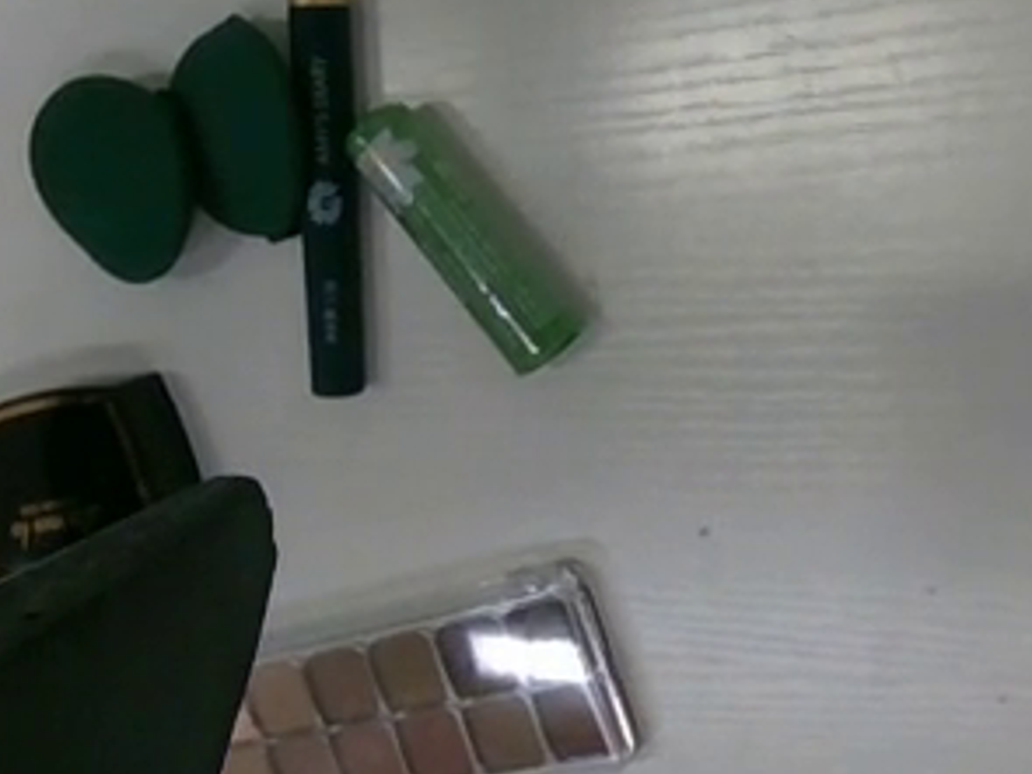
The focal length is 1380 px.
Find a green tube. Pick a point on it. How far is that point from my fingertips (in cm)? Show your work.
Where the fingertips would meet: pixel (655, 513), depth ≈ 14.9 cm
Green tube: pixel (474, 239), depth ≈ 30.4 cm
Forward = object depth − fingertip depth = 30.4 − 14.9 = 15.5 cm
Right of the fingertips ≈ -4.6 cm
Down from the fingertips ≈ -4.0 cm
Total distance = √(forward² + right² + down²) = √(15.5² + (-4.6)² + (-4.0)²) = 16.7 cm
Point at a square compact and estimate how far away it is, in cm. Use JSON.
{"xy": [71, 471], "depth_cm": 35.1}
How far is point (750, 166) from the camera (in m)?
0.296
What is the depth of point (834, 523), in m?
0.304
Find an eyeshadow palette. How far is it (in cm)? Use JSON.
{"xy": [439, 709], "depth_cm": 34.4}
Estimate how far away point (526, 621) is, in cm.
33.2
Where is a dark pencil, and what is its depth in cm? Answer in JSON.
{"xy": [320, 138], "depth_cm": 31.6}
